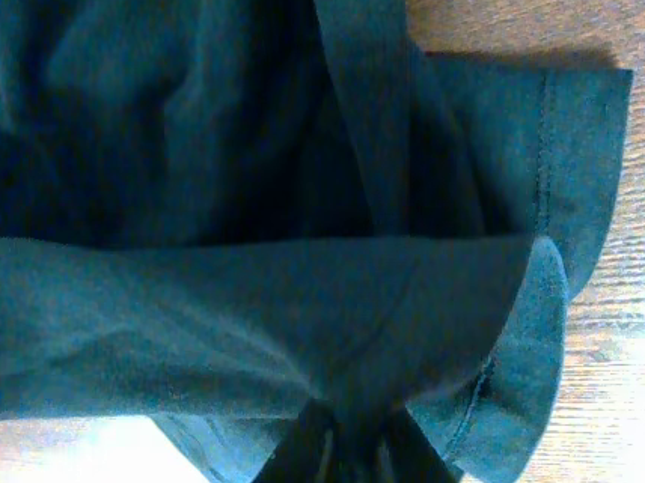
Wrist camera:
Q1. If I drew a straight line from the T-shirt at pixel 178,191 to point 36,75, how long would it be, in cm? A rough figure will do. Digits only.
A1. 10

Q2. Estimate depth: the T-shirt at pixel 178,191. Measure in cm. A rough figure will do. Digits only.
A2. 22

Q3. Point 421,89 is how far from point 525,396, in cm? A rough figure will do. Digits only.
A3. 12

